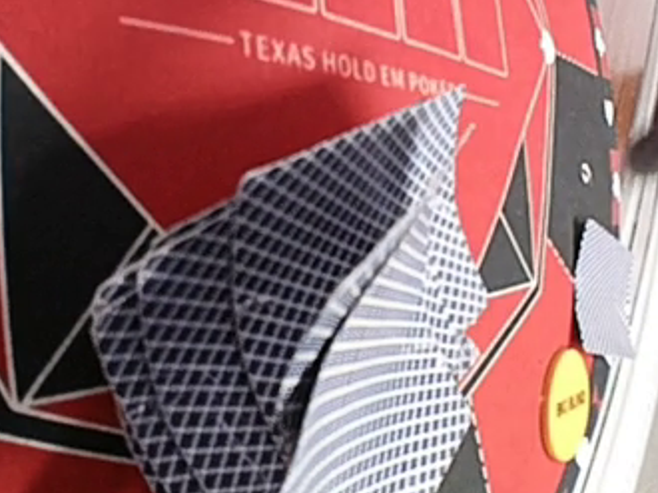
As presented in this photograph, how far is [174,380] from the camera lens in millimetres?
97

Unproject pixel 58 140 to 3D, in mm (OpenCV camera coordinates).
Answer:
(-46, -18, 107)

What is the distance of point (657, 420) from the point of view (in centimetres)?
41.6

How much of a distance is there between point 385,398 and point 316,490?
28mm

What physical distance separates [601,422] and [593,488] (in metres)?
0.034

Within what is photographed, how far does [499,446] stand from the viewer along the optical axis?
0.227m

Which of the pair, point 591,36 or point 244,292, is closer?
point 244,292

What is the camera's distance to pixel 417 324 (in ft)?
0.450

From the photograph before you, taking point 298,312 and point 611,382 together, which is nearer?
point 298,312

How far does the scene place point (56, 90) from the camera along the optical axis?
0.107 m

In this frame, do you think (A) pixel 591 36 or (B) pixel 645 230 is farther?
(B) pixel 645 230

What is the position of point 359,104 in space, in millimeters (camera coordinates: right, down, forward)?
(8, -37, 172)

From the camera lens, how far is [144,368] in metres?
0.095

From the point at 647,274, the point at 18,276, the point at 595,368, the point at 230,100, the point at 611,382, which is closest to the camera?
the point at 18,276

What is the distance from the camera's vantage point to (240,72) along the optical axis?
0.458 feet

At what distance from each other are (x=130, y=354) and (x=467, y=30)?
0.176 m

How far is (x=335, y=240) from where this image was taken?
4.69 inches

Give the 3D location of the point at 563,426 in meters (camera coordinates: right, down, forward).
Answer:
(0.098, 0.076, 0.264)

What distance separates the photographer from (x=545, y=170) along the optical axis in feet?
0.878

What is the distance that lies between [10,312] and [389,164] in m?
0.077

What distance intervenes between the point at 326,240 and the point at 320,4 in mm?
74

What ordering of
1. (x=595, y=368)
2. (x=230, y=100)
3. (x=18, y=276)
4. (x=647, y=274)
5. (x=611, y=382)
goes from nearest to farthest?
(x=18, y=276) < (x=230, y=100) < (x=595, y=368) < (x=611, y=382) < (x=647, y=274)

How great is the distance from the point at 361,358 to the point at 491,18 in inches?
6.72
